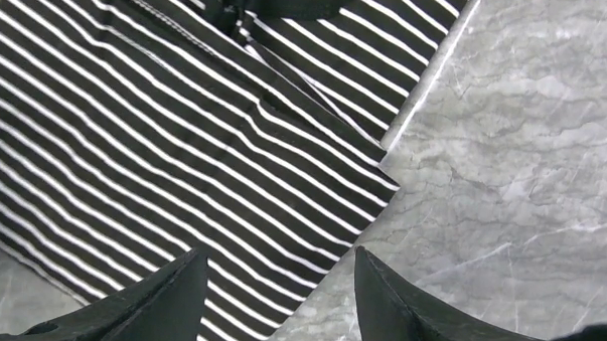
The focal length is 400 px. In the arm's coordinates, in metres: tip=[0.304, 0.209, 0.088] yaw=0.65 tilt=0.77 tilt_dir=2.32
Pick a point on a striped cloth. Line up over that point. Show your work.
Striped cloth: pixel (134, 137)
Spot straight below the gripper: (295, 232)
Offset right in the picture ≈ -0.085 m
Offset up in the picture ≈ 0.051 m
Picture right, in the arm's axes = (cos(yaw), sin(yaw)) = (cos(0.65), sin(0.65)) = (0.796, 0.605)
Picture up, in the arm's axes = (-sin(yaw), cos(yaw)) = (-0.605, 0.796)
Move = offset right × picture right + offset up × picture up = -0.085 × (0.796, 0.605) + 0.051 × (-0.605, 0.796) = (-0.099, -0.011) m
Target = tip + move = (0.304, 0.209) + (-0.099, -0.011) = (0.205, 0.198) m
Distance to move = √((-0.099)² + (-0.011)²) = 0.100 m
Lined up before moving (within 0.02 m)? 0.100 ≥ 0.02, so no
